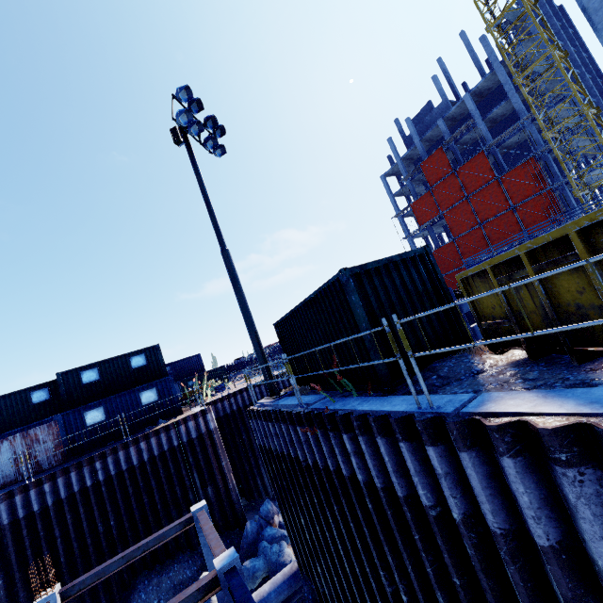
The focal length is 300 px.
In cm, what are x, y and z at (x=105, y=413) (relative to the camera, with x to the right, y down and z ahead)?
(-1137, 649, 1753)

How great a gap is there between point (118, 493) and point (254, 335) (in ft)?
38.6

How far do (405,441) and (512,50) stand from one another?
114ft

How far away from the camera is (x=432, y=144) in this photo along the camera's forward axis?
47.3 metres

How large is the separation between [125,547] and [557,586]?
18290 millimetres

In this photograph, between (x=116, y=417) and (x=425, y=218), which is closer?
(x=116, y=417)

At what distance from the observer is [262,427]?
9.83 meters

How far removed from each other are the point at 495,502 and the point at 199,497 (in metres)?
17.2

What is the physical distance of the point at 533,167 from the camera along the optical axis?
35906 millimetres

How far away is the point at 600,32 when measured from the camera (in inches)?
480

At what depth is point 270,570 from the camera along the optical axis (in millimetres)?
13391

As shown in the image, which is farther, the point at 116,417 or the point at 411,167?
the point at 411,167

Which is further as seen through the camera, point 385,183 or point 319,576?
point 385,183

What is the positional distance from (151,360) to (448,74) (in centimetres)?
5739

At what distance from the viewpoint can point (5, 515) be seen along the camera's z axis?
13.0 m

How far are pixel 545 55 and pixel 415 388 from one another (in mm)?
29704

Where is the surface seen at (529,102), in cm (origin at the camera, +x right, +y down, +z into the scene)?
(1748, -1530, 2316)

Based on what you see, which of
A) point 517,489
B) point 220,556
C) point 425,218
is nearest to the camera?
point 517,489

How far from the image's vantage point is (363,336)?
6.08m

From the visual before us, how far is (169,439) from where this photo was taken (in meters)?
16.5

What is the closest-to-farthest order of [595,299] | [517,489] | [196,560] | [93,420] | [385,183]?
[517,489] → [595,299] → [196,560] → [93,420] → [385,183]

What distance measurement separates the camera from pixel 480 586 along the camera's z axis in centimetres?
396

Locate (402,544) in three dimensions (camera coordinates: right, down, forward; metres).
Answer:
(1.66, 3.98, 4.95)
